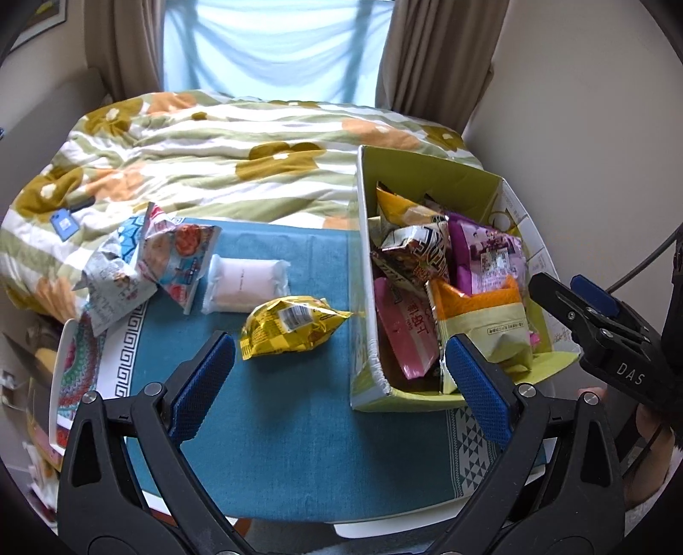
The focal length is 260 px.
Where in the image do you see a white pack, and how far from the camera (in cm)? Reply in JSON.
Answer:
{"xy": [243, 284], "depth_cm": 29.3}

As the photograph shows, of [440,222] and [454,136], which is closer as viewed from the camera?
[440,222]

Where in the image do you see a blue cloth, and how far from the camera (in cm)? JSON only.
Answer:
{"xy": [299, 448], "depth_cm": 22.1}

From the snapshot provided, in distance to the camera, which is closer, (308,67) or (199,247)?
(199,247)

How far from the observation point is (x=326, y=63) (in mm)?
1079

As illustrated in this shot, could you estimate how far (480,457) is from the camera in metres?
0.216

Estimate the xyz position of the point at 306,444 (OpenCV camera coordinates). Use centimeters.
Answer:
(-3.6, 19.3, 22.6)

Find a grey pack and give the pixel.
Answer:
[111,278]

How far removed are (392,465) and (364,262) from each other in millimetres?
224

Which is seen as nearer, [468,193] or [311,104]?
[468,193]

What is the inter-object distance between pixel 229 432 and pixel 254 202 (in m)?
0.553

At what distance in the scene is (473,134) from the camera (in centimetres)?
112.3

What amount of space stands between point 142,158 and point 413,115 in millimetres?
1286

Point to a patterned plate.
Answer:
(73,367)

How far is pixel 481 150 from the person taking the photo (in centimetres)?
106.4

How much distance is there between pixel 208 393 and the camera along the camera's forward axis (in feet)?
0.267

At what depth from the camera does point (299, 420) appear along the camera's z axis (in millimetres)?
242

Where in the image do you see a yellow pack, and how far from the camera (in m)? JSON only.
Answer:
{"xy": [290, 327], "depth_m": 0.249}

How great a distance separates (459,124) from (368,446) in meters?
1.469

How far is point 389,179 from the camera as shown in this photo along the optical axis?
0.349m

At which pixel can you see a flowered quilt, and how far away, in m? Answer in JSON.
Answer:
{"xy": [214, 150], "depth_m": 0.771}

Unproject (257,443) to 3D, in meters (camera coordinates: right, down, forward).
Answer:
(-0.087, 0.193, 0.218)

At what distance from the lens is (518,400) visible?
6.0 cm
